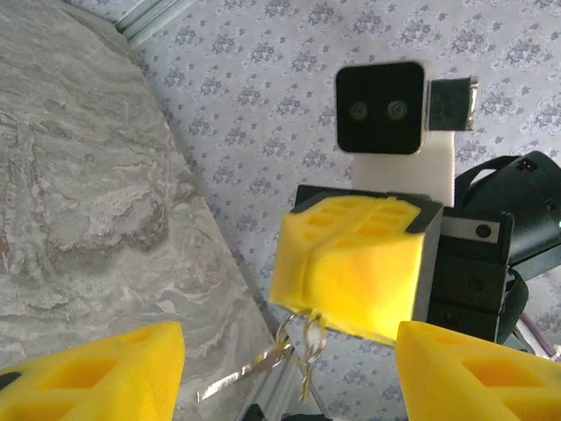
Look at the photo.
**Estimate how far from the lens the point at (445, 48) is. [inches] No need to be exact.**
23 inches

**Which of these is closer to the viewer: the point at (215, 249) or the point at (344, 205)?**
The point at (344, 205)

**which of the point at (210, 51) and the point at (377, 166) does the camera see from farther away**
The point at (210, 51)

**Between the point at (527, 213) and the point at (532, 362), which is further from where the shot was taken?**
The point at (527, 213)

